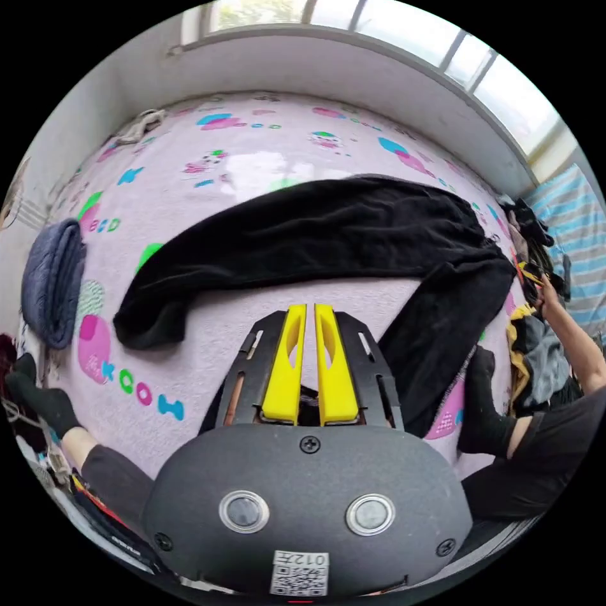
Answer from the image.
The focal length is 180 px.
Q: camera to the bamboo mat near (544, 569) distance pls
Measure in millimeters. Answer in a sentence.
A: This photo doesn't show any bamboo mat.
Q: What's the range from the camera to the spot at pixel (408, 327) in millimeters? Answer in a sentence.
A: The z-distance from the camera to the spot at pixel (408, 327) is 242 millimeters.
Q: Find the pink mat. Give the pixel, then the depth in millimeters.
A: (206, 355), 205 millimeters
Q: is the spot at pixel (422, 363) further away than 160 millimeters from cam
A: Yes
Q: Depth estimate for the soft black pants near (327, 234), please. Measure in millimeters. Answer in a sentence.
A: The soft black pants near (327, 234) appear at a camera distance of 267 millimeters.
